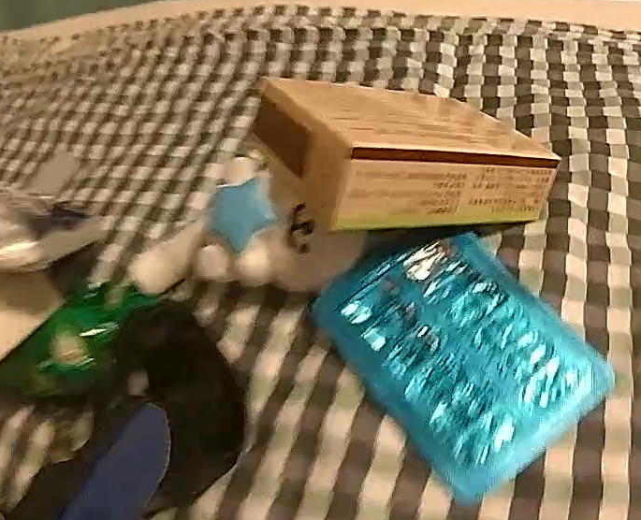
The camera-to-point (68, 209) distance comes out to 21.4 cm.
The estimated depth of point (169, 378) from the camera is 19.1 cm.
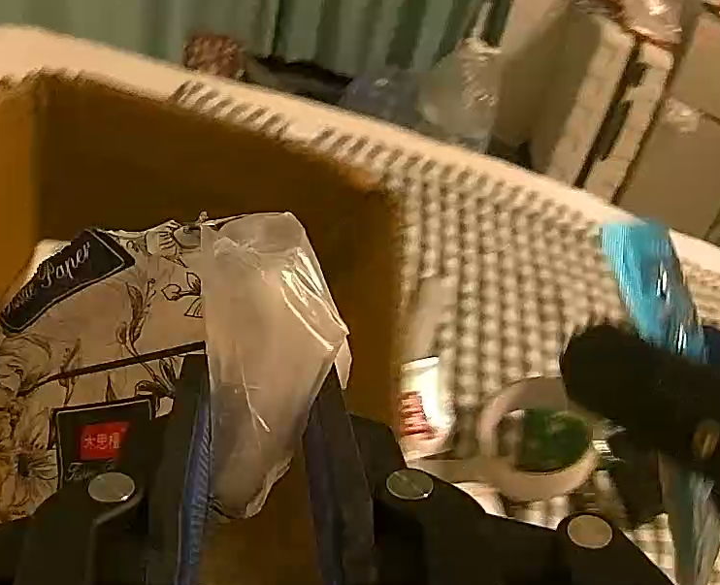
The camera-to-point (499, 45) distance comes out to 196.1 cm.
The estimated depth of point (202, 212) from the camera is 32.3 cm.
